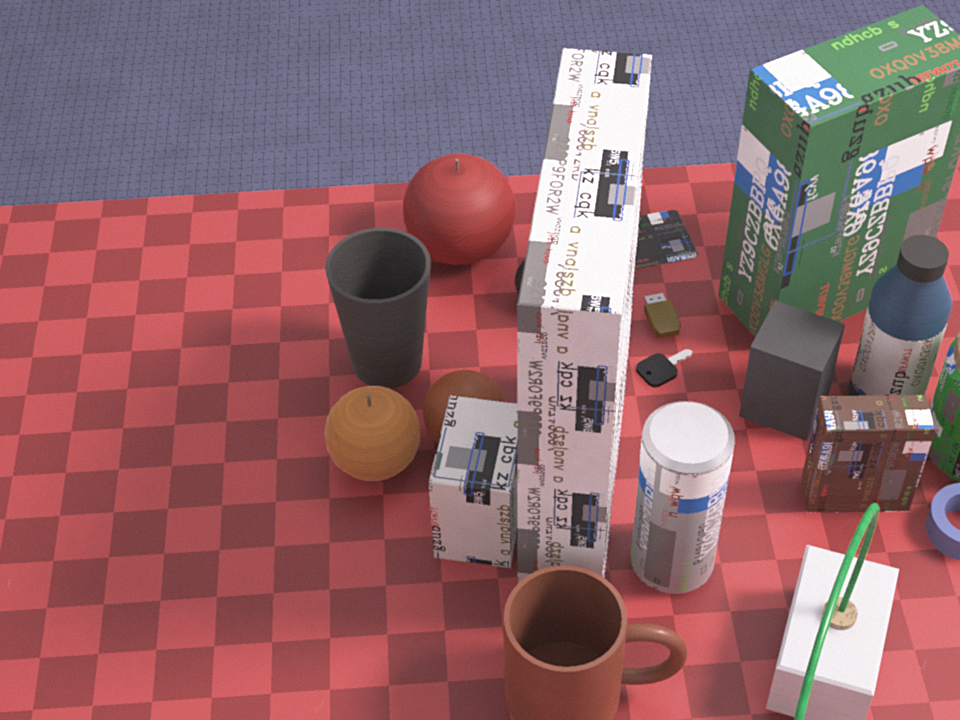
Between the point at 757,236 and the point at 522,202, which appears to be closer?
the point at 757,236

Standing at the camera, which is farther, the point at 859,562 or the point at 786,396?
the point at 786,396

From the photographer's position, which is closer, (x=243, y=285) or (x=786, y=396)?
(x=786, y=396)

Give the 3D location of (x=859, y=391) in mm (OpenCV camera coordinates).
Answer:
(260, 22, 1060)

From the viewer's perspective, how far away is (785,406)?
1.040 meters

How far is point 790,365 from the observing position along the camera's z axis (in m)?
1.009

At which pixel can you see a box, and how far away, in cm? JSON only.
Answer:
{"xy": [579, 310], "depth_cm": 74.3}

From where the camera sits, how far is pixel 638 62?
866 millimetres

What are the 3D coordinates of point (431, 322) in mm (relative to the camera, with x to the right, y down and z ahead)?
(-36, -27, 1133)

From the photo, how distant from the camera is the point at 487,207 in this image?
1119mm

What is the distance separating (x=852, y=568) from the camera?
926 millimetres

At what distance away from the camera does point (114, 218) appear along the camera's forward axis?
1.212 metres

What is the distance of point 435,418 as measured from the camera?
102.0 cm

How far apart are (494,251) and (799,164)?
0.858 feet

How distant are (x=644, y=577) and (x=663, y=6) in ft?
6.188

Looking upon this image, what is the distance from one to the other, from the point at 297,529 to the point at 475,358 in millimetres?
188

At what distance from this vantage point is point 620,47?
8.582 ft

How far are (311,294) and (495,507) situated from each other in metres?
0.286
